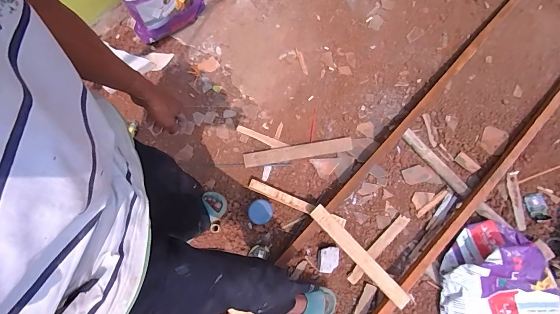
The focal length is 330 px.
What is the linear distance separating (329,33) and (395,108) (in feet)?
1.560

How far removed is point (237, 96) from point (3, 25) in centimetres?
127.3

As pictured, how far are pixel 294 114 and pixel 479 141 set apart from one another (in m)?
0.822

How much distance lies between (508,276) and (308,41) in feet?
4.128

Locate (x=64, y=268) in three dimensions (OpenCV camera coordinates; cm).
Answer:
(-23.2, 12.0, 35.2)

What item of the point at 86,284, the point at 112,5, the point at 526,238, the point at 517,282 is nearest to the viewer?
the point at 86,284

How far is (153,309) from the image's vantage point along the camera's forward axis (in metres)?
0.498

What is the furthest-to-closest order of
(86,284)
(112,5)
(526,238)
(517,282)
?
(112,5) → (526,238) → (517,282) → (86,284)

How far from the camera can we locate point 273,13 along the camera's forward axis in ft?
5.178

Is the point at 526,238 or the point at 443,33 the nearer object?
the point at 526,238

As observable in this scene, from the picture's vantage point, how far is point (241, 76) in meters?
1.512

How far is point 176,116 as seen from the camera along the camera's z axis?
68.4 cm

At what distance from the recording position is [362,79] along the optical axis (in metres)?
1.507

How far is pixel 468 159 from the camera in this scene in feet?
4.673

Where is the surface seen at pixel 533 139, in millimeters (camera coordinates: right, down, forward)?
(1107, -77, 1429)

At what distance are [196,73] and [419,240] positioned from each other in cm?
122.2

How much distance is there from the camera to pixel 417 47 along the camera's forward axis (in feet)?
5.059

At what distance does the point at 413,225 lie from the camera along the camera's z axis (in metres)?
1.381

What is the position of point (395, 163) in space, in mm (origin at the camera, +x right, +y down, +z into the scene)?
(503, 26, 1430)

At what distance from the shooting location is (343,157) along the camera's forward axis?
142.3 cm

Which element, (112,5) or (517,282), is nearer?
(517,282)

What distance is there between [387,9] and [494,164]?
0.867 metres

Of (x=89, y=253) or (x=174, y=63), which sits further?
(x=174, y=63)
